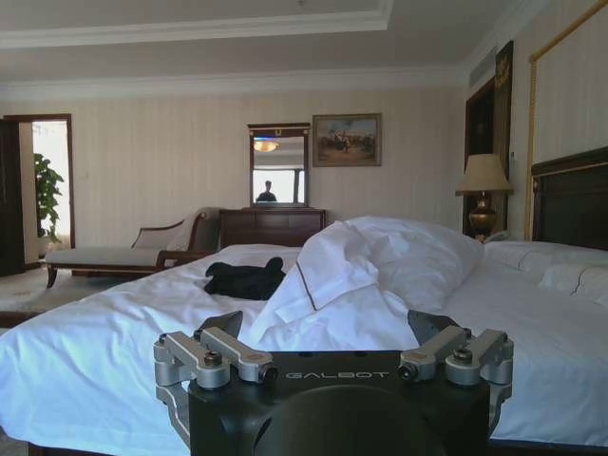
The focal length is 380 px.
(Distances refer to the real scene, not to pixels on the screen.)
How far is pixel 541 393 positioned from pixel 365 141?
12.367 feet

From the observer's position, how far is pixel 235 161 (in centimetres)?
447.3

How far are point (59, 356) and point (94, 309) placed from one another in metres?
0.147

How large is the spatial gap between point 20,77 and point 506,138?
5400 mm

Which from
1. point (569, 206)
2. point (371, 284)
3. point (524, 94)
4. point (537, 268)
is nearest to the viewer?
point (371, 284)

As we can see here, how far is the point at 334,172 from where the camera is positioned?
435.4 centimetres

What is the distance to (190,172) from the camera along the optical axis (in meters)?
4.541

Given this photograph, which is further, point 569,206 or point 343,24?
point 343,24

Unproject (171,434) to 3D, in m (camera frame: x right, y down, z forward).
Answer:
(-0.286, 0.432, 0.796)

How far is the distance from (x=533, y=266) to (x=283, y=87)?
11.309ft

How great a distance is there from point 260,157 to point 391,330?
12.611ft

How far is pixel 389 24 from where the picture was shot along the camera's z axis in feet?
10.506

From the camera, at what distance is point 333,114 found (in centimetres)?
431.4

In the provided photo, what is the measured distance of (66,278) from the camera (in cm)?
456.8

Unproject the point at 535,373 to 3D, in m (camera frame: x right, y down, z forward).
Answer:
(0.494, 0.301, 0.795)

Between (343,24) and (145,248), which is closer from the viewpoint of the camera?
(343,24)

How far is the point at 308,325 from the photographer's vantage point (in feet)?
2.517

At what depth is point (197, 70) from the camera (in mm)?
4255

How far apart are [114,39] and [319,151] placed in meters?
2.319

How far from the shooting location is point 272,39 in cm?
346.0

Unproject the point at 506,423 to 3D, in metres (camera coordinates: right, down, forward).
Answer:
(0.437, 0.412, 0.803)

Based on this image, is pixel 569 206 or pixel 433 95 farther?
pixel 433 95

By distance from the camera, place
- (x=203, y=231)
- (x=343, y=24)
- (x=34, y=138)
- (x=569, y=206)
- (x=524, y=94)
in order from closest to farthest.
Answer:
(x=569, y=206)
(x=524, y=94)
(x=343, y=24)
(x=203, y=231)
(x=34, y=138)
